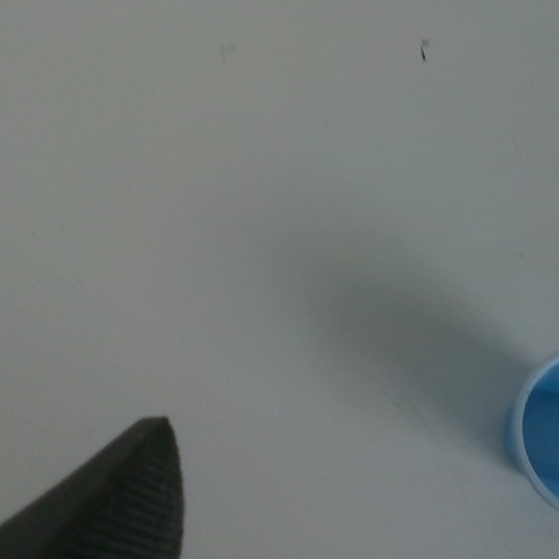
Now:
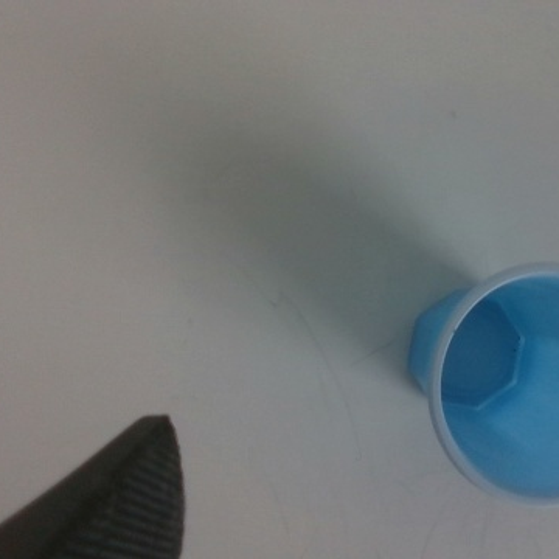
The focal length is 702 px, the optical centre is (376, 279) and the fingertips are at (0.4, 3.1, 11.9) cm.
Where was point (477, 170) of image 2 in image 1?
[544, 294]
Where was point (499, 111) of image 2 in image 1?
[556, 249]
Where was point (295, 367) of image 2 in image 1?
[416, 451]
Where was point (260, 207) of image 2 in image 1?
[382, 333]
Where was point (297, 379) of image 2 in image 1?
[418, 461]
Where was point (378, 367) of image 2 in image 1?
[481, 450]
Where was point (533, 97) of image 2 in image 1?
out of view
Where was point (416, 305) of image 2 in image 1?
[508, 399]
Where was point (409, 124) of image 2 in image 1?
[488, 265]
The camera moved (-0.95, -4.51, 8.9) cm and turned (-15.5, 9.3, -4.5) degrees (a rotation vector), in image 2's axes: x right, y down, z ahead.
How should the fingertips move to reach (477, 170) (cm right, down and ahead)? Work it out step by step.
In image 1: (544, 294)
Lens distortion: small
Without the rotation = (544, 294) rotated by (15.5, -9.3, 4.5) degrees = (435, 111)
Parallax in y = 111 − 170 = -59 px
Pixels from centre = 111 − 279 = -168 px
Depth = (focal length × move down − pixels from centre × move ahead) / parallax = (702 × (-4.51) − (-168) × 8.9) / (-59) = (-3166.02 − (-1495.2)) / (-59) = -1670.82 / (-59) = 28.3 cm
Right of the camera = (x − centre x) × depth / focal length = (477 − 376) × 28.3 / 702 = 4.1 cm
Down from the camera = (y − centre y) × depth / focal length = (170 − 279) × 28.3 / 702 = -4.4 cm
From the fingertips = (right, down, depth) − fingertips = (4.1, -4.4, 28.3) − (0.4, 3.1, 11.9) = (3.7, -7.5, 16.4) cm
Between the fingers? no
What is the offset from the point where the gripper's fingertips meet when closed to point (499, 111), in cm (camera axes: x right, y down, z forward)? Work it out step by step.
In image 1: (556, 249)
Lens distortion: small
Without the rotation = (556, 249) rotated by (15.5, -9.3, 4.5) degrees = (453, 66)
Parallax in x = 453 − 499 = -46 px
Pixels from centre = 453 − 376 = 77 px
Depth = (focal length × move right − pixels from centre × move ahead) / parallax = (702 × (-0.95) − 77 × 8.9) / (-46) = (-666.9 − 685.3) / (-46) = -1352.2 / (-46) = 29.4 cm
Right of the camera = (x − centre x) × depth / focal length = (499 − 376) × 29.4 / 702 = 5.2 cm
Down from the camera = (y − centre y) × depth / focal length = (111 − 279) × 29.4 / 702 = -7.0 cm
From the fingertips = (right, down, depth) − fingertips = (5.2, -7.0, 29.4) − (0.4, 3.1, 11.9) = (4.8, -10.1, 17.5) cm
Between the fingers? no
